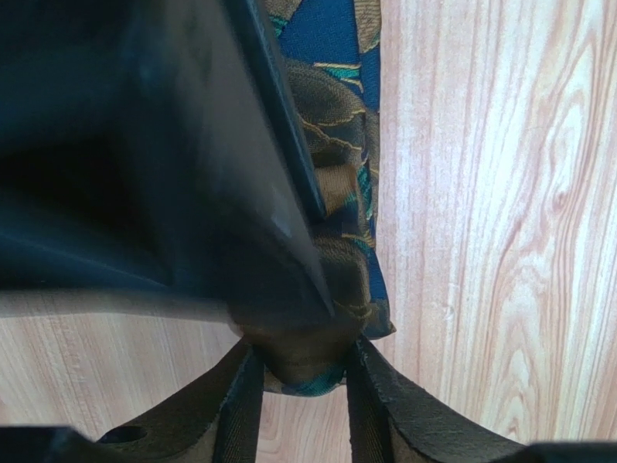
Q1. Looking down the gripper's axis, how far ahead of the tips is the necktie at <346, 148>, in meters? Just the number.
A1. 0.021

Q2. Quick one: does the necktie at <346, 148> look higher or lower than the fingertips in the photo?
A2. higher

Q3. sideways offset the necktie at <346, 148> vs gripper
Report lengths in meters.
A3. 0.010 right

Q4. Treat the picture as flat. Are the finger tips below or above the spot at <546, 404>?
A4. above

